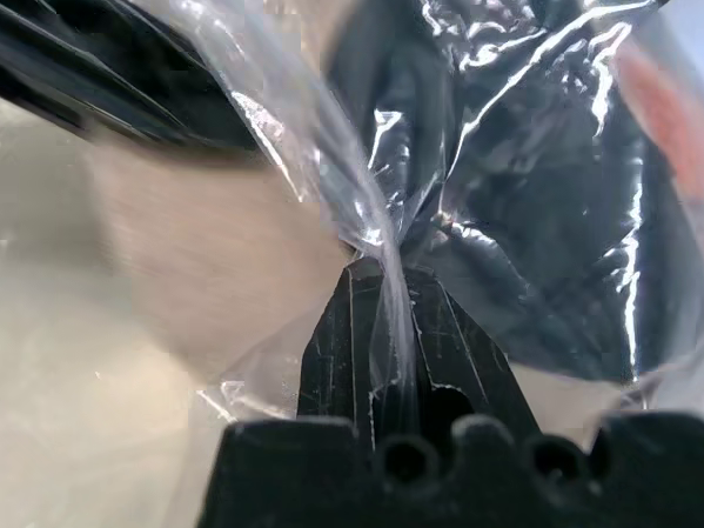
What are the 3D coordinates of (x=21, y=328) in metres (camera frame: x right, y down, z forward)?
(-0.120, 0.024, 0.167)

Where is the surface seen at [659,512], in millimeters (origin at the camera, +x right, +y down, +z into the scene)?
(30, 24, 46)

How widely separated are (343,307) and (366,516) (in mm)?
36

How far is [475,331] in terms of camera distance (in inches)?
2.89

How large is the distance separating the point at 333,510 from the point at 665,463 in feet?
0.118

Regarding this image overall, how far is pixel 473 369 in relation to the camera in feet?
0.217

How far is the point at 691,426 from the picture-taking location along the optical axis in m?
0.053

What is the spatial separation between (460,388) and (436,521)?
0.020m

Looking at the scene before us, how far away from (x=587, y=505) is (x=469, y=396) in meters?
0.018

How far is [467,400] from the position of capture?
0.062 metres

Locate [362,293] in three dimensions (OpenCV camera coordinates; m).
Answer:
(0.002, 0.005, 0.079)

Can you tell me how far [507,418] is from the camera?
2.39 inches

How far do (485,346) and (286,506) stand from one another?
0.037 metres

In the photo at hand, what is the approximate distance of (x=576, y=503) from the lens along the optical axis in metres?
0.048

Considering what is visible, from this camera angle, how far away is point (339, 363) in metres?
0.067

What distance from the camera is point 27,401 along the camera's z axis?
159mm

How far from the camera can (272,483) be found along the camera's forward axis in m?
0.052
